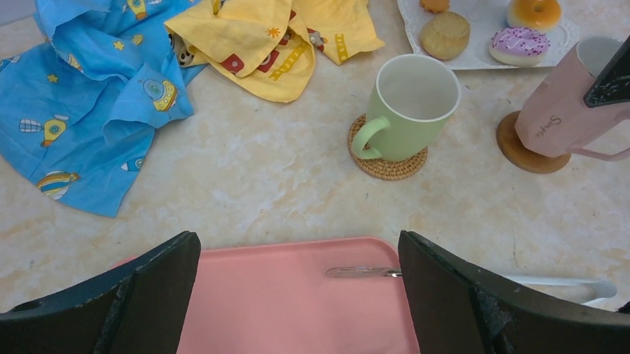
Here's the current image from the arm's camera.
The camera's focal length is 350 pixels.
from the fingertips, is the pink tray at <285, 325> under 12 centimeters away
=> No
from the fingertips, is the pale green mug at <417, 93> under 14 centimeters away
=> No
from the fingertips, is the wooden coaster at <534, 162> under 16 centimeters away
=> No
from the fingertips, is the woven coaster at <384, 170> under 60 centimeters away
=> Yes
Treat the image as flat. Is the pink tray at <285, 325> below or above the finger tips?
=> Below
